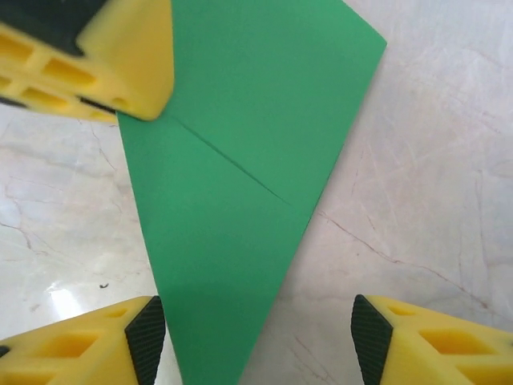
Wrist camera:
| gripper-frame in-plane end effector move to the green triangle at (240, 160) (centimeters) | 1 to the left, then 3 up |
| fingertips to the green triangle at (240, 160) along approach axis (centimeters) | 5 |
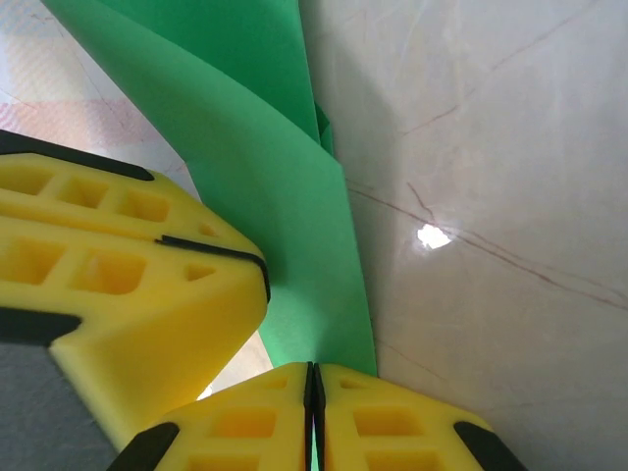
| gripper-frame in-plane end effector move to the paper at (265, 167) (centimeters) | 1 to the left, then 5 up |
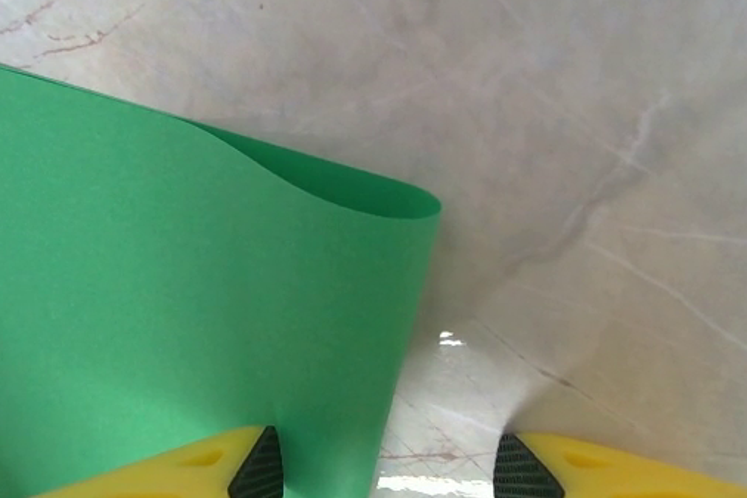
| gripper-frame in-plane end effector move to the sheet at (143, 296) (centimeters) | 4 to the left, then 2 up |
